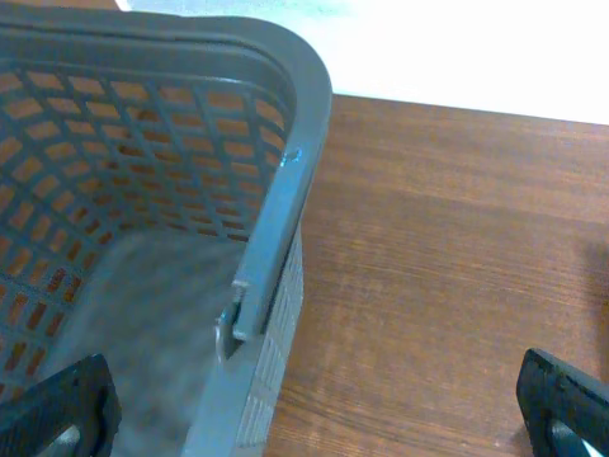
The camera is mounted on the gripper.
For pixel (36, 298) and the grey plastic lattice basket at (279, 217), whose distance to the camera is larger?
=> The more distant is pixel (36, 298).
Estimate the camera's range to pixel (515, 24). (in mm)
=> About 437 millimeters from the camera.
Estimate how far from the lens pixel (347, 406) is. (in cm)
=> Pixel (347, 406) sits about 39.0 centimeters away.
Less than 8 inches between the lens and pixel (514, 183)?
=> no
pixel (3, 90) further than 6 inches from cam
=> yes
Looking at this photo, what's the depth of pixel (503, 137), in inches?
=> The depth is 20.3 inches.
